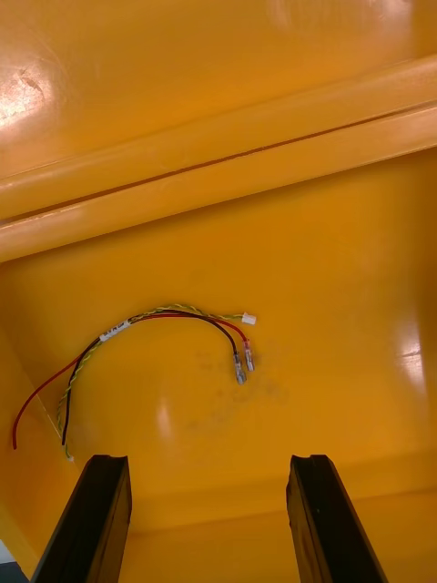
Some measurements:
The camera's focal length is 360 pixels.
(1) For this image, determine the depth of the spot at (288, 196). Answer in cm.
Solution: 20.6 centimetres
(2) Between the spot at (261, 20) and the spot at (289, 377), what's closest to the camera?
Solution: the spot at (261, 20)
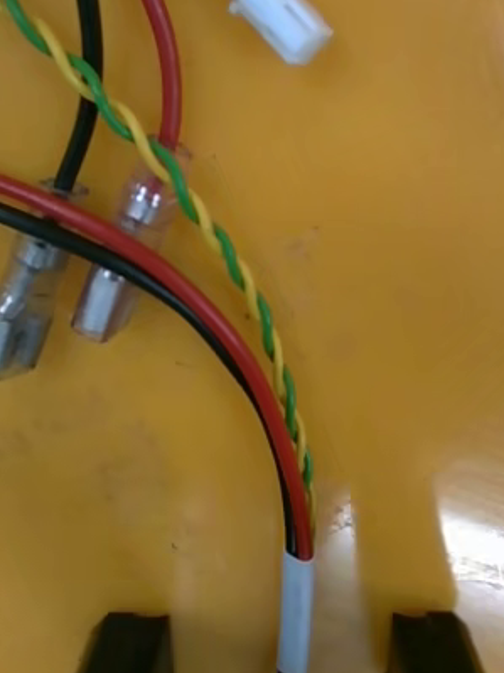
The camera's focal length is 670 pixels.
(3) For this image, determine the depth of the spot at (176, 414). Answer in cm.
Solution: 8.5 centimetres
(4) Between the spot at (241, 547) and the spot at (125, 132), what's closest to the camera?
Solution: the spot at (125, 132)
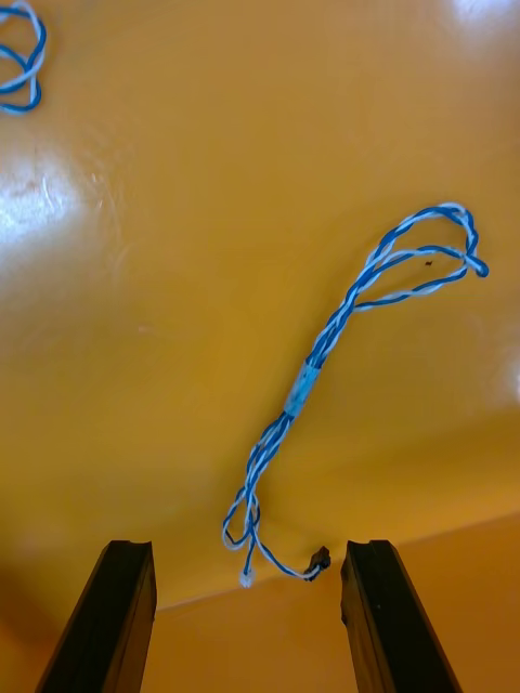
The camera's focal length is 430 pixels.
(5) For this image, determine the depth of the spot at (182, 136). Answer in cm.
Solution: 11.5 centimetres
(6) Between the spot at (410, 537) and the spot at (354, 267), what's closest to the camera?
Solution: the spot at (354, 267)
